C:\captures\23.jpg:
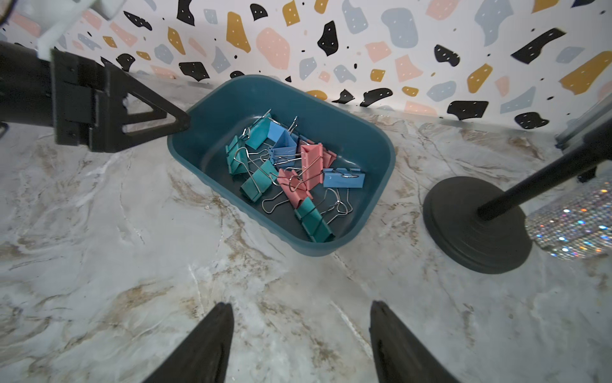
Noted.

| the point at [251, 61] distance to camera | 38.3 cm |
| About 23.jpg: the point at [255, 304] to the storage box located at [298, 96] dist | 23.7 cm |
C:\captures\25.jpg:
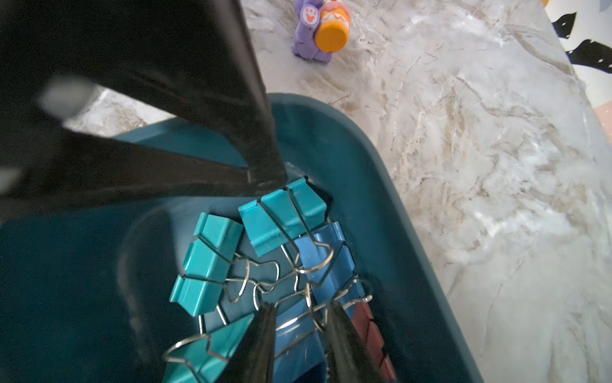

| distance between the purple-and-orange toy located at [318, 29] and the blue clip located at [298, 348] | 19.9 cm |
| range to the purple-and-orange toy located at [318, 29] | 15.7 cm |
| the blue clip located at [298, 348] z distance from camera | 12.6 cm |
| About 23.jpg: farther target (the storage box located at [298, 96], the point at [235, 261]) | The storage box located at [298, 96] |
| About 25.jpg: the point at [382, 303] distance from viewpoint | 14.0 cm |
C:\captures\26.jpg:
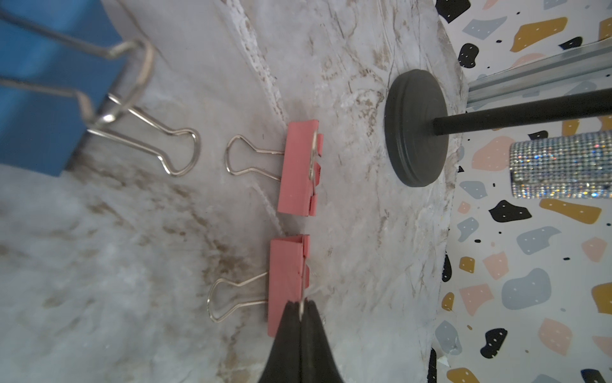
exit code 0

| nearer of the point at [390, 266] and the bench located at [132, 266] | The bench located at [132, 266] |
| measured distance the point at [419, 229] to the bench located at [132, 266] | 26.0 cm |
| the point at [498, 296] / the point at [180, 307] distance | 40.0 cm |
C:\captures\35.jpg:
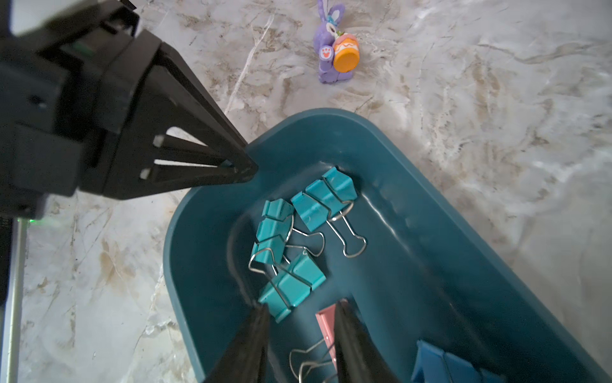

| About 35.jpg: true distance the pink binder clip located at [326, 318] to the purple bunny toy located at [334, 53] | 21.7 cm |
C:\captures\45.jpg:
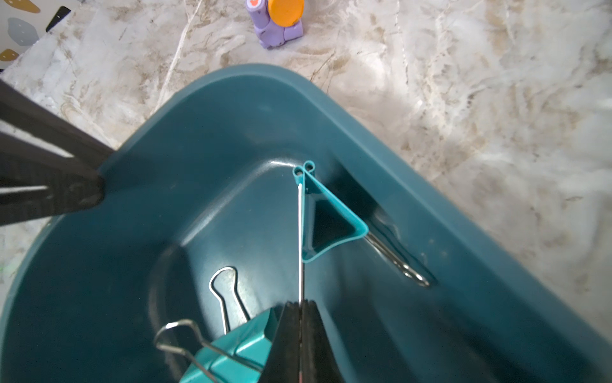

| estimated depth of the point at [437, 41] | 13.9 cm |
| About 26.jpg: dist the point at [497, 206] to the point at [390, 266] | 25.5 cm |
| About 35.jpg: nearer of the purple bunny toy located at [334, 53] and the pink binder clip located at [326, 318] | The pink binder clip |
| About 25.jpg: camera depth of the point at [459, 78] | 21.4 cm |
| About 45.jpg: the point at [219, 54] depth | 19.1 cm |
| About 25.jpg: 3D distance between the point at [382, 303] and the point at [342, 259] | 3.6 cm |
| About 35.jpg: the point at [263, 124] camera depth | 23.6 cm |
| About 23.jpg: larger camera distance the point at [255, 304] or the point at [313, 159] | The point at [313, 159] |
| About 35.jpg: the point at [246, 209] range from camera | 19.9 cm |
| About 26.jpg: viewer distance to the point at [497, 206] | 33.3 cm |
